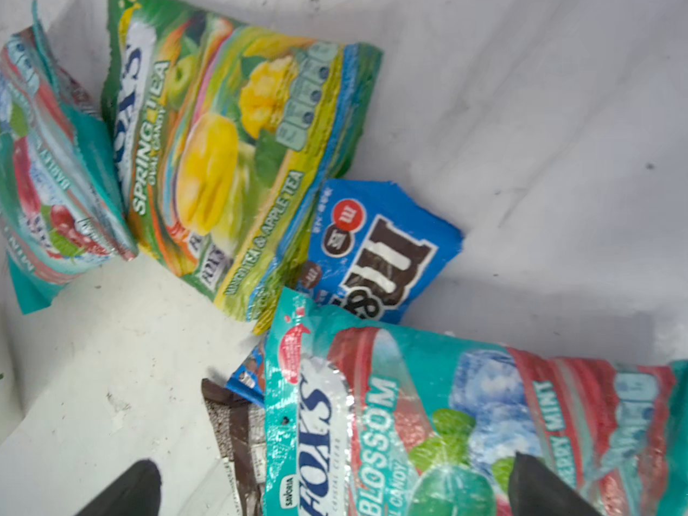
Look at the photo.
What depth does the camera see the spot at 192,214 at? [cm] Round it. Number only. -> 17
Work out whether the spot at 345,481 or the spot at 273,450 is the more distant one. -> spot at 273,450
Out of the spot at 562,475 and the spot at 229,488, which one is the farther away? -> spot at 229,488
I wonder if the spot at 307,259 is further away from the camera than the spot at 443,407. Yes or no? -> yes
How much distance lies between the spot at 273,450 and the spot at 345,481, point to point? [cm] Round it. Number only. -> 5
Tell me the distance between the spot at 307,259 and the spot at 443,407. [cm] Round it. Number only. -> 8
What's the distance between the spot at 192,214 and the spot at 229,488? [cm] Round it. Number only. -> 18
